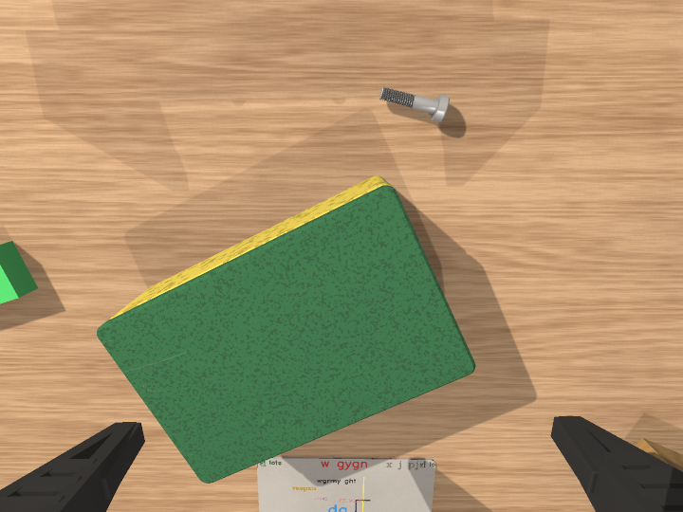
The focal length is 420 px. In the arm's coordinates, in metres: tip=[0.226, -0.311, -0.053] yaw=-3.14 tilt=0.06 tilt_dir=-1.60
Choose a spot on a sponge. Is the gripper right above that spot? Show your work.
Sponge: at (290, 334)
Where the gripper would land: (345, 344)
Error right in the picture ≈ -0.018 m
Error up in the picture ≈ 0.004 m
Picture right, in the arm's axes = (cos(yaw), sin(yaw)) = (cos(-3.14), sin(-3.14)) = (-1.000, -0.002)
Picture up, in the arm's axes = (-sin(yaw), cos(yaw)) = (0.002, -1.000)
Move = error right × picture right + error up × picture up = -0.018 × (-1.000, -0.002) + 0.004 × (0.002, -1.000) = (0.018, -0.004) m
Goal = tip + move = (0.226, -0.311) + (0.018, -0.004) = (0.244, -0.315) m
Length of the move = √(0.018² + (-0.004)²) = 0.018 m
Lined up (within 0.02 m)? 0.018 < 0.02, so yes
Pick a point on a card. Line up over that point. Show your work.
Card: at (345, 484)
Where the gripper would land: (345, 344)
Error right in the picture ≈ -0.001 m
Error up in the picture ≈ -0.096 m
Picture right, in the arm's axes = (cos(yaw), sin(yaw)) = (cos(-3.14), sin(-3.14)) = (-1.000, -0.002)
Picture up, in the arm's axes = (-sin(yaw), cos(yaw)) = (0.002, -1.000)
Move = error right × picture right + error up × picture up = -0.001 × (-1.000, -0.002) + (-0.096) × (0.002, -1.000) = (0.001, 0.096) m
Goal = tip + move = (0.226, -0.311) + (0.001, 0.096) = (0.227, -0.215) m
Length of the move = √(0.001² + 0.096²) = 0.096 m
Lined up to begin with (within 0.02 m)? 0.096 ≥ 0.02, so no
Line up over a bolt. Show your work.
Bolt: at (418, 102)
Where the gripper would land: (345, 344)
Error right in the picture ≈ 0.028 m
Error up in the picture ≈ 0.078 m
Picture right, in the arm's axes = (cos(yaw), sin(yaw)) = (cos(-3.14), sin(-3.14)) = (-1.000, -0.002)
Picture up, in the arm's axes = (-sin(yaw), cos(yaw)) = (0.002, -1.000)
Move = error right × picture right + error up × picture up = 0.028 × (-1.000, -0.002) + 0.078 × (0.002, -1.000) = (-0.028, -0.078) m
Goal = tip + move = (0.226, -0.311) + (-0.028, -0.078) = (0.198, -0.389) m
Length of the move = √((-0.028)² + (-0.078)²) = 0.083 m
Lined up to begin with (within 0.02 m)? 0.083 ≥ 0.02, so no
